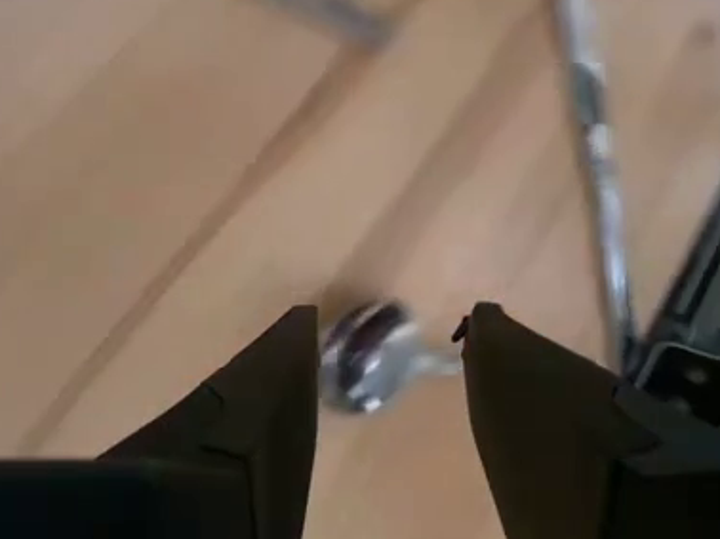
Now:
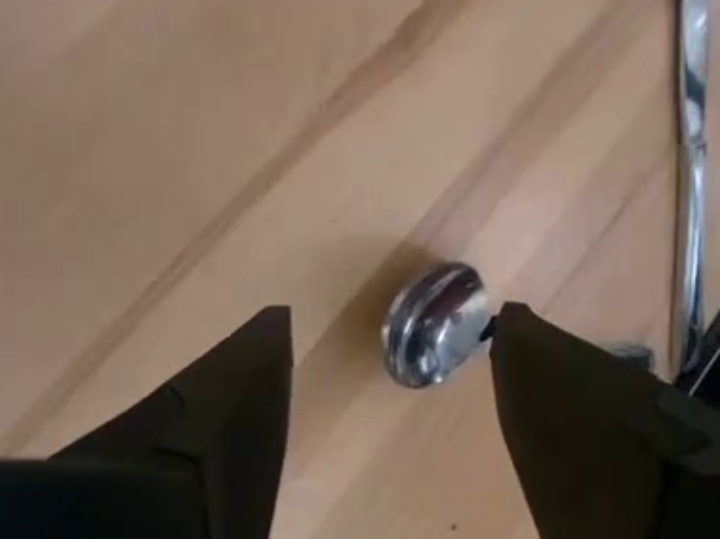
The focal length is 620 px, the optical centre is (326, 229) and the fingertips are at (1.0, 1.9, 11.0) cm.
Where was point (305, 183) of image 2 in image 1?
[238, 236]
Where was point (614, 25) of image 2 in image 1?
[498, 83]
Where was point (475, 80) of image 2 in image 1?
[378, 139]
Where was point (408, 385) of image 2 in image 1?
[344, 413]
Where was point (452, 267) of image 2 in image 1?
[378, 299]
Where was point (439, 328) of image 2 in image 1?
[367, 359]
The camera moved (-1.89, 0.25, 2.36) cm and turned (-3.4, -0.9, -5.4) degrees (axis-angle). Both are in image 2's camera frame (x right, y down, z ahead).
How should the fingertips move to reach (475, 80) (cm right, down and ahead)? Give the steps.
Match in image 1: (378, 139)
Lens distortion: small
Corrected for the turn = (378, 139) rotated by (3.4, 0.9, 5.4) degrees = (398, 107)
Parallax in x = 398 - 475 = -77 px
Pixels from centre = 398 - 326 = 72 px
Depth = (focal length · move right - pixels from centre · move ahead) / parallax = (620 · (-1.89) - 72 · 2.36) / (-77) = (-1171.8 - 169.92) / (-77) = -1341.72 / (-77) = 17.4 cm
Right of the camera = (x - centre x) · depth / focal length = (475 - 326) · 17.4 / 620 = 4.2 cm
Down from the camera = (y - centre y) · depth / focal length = (80 - 229) · 17.4 / 620 = -4.2 cm
Offset = (right, down, depth) - fingertips = (4.2, -4.2, 17.4) - (1.0, 1.9, 11.0) = (3.2, -6.1, 6.4) cm
Between the fingers? no
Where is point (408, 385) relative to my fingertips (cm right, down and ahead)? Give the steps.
Match in image 1: (344, 413)
Lens distortion: small
Corrected for the turn = (344, 413) rotated by (3.4, 0.9, 5.4) degrees = (338, 375)
Parallax in x = 338 - 408 = -70 px
Pixels from centre = 338 - 326 = 12 px
Depth = (focal length · move right - pixels from centre · move ahead) / parallax = (620 · (-1.89) - 12 · 2.36) / (-70) = (-1171.8 - 28.32) / (-70) = -1200.12 / (-70) = 17.1 cm
Right of the camera = (x - centre x) · depth / focal length = (408 - 326) · 17.1 / 620 = 2.3 cm
Down from the camera = (y - centre y) · depth / focal length = (385 - 229) · 17.1 / 620 = 4.3 cm
Offset = (right, down, depth) - fingertips = (2.3, 4.3, 17.1) - (1.0, 1.9, 11.0) = (1.3, 2.4, 6.1) cm
Between the fingers? no
